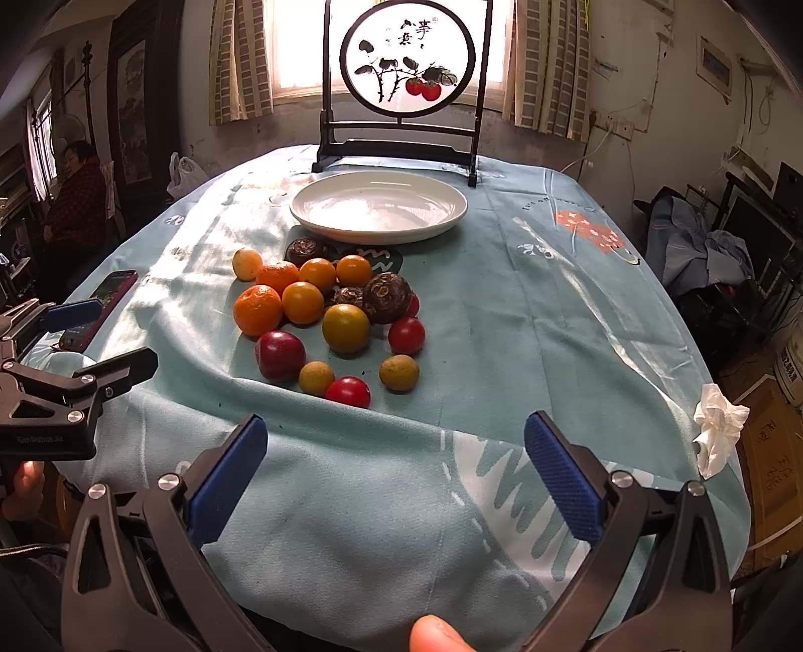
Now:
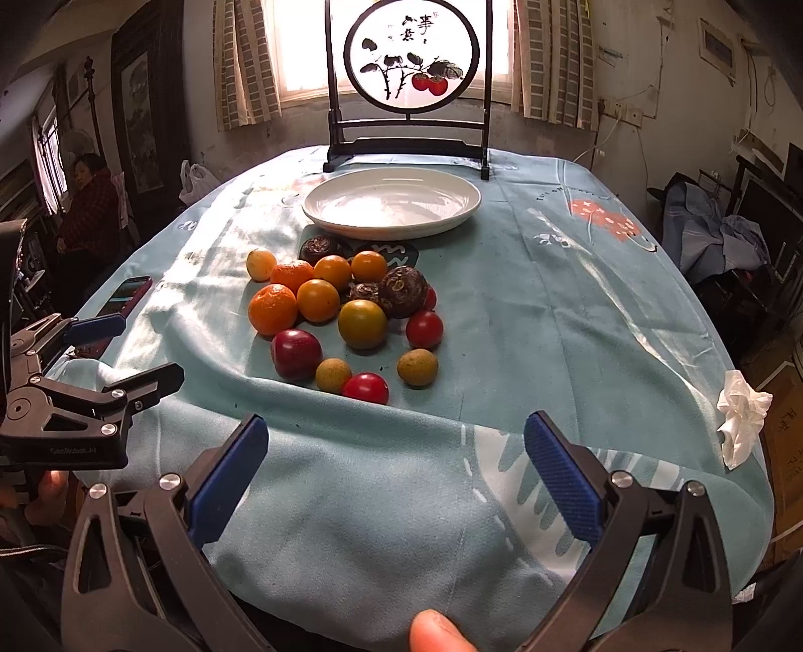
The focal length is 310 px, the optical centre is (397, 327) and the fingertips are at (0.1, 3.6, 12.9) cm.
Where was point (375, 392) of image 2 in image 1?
[356, 395]
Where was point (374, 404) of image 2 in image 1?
[356, 408]
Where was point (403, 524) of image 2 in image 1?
[384, 525]
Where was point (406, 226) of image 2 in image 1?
[392, 231]
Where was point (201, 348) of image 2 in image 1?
[185, 346]
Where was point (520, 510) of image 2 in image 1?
[496, 514]
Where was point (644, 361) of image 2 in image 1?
[621, 373]
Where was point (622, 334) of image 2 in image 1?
[601, 345]
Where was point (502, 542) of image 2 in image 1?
[480, 544]
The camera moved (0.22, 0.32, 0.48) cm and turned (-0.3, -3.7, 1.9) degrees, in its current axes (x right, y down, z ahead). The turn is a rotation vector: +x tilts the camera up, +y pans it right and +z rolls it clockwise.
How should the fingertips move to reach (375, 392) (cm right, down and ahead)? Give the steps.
Match in image 1: (356, 395)
Lens distortion: small
Corrected for the turn = (356, 395) rotated by (0.3, 3.7, -1.9) degrees = (378, 394)
Parallax in x = 378 - 375 = 3 px, too small to triangulate
Depth: about 19.7 cm
Right of the camera = (x - centre x) * depth / focal length = (375 - 397) * 19.7 / 310 = -1.4 cm
Down from the camera = (y - centre y) * depth / focal length = (392 - 327) * 19.7 / 310 = 4.1 cm
From the fingertips = (right, down, depth) - fingertips = (-1.4, 4.1, 19.7) - (0.1, 3.6, 12.9) = (-1.5, 0.5, 6.8) cm
Between the fingers? no
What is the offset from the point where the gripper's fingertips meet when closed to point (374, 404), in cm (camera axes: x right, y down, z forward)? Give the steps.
Match in image 1: (356, 408)
Lens distortion: small
Corrected for the turn = (356, 408) rotated by (0.3, 3.7, -1.9) degrees = (379, 407)
Parallax in x = 379 - 374 = 5 px, too small to triangulate
Depth: about 18.2 cm
Right of the camera = (x - centre x) * depth / focal length = (374 - 397) * 18.2 / 310 = -1.4 cm
Down from the camera = (y - centre y) * depth / focal length = (404 - 327) * 18.2 / 310 = 4.5 cm
From the fingertips = (right, down, depth) - fingertips = (-1.4, 4.5, 18.2) - (0.1, 3.6, 12.9) = (-1.5, 0.9, 5.3) cm
Between the fingers? no
